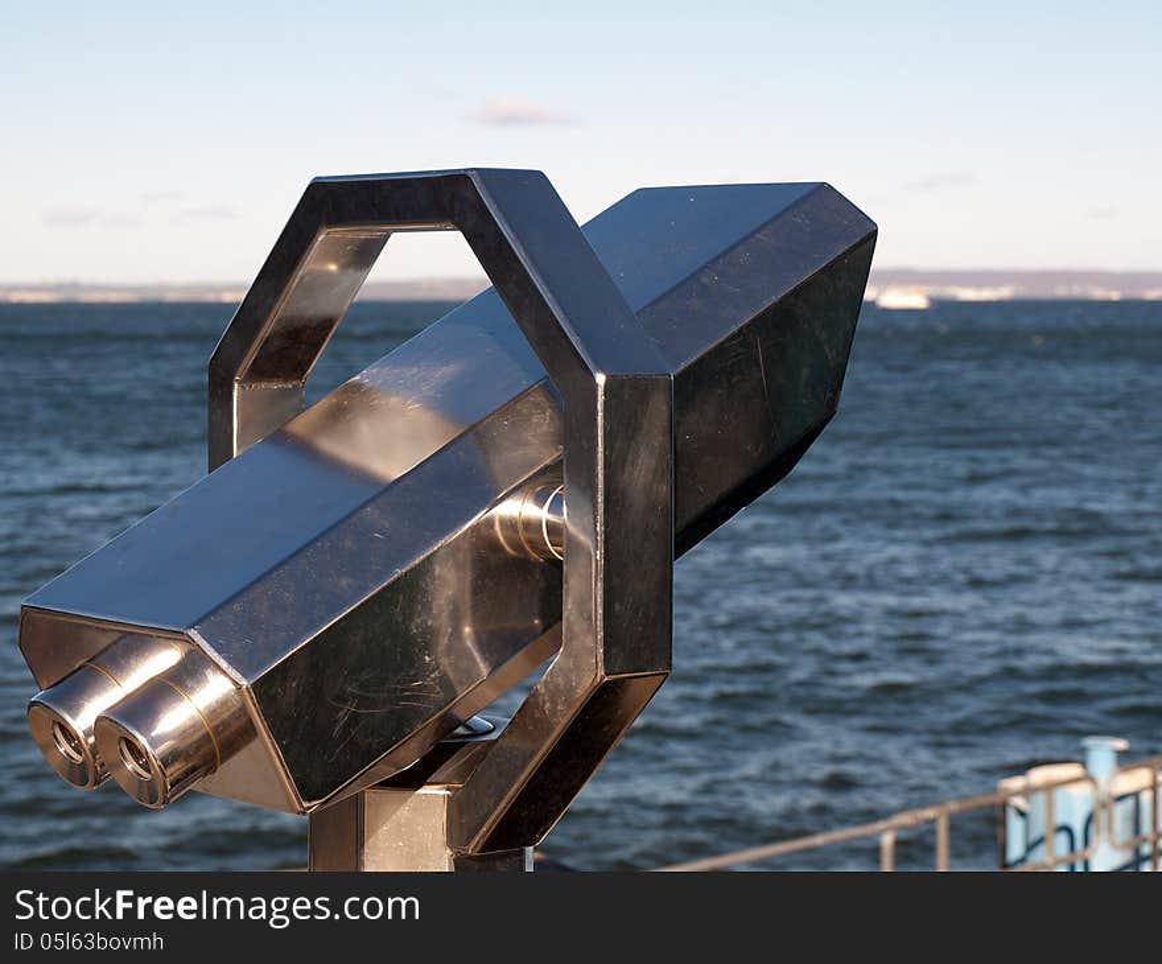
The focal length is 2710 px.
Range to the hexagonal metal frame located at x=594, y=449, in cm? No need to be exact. 152cm
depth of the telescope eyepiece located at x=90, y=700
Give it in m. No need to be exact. 1.58m
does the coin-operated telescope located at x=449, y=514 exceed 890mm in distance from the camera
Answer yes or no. yes
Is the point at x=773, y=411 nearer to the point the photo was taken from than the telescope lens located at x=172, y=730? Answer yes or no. no
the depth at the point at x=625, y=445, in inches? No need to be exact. 60in
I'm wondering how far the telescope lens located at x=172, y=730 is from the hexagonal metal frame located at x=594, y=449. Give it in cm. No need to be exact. 29cm
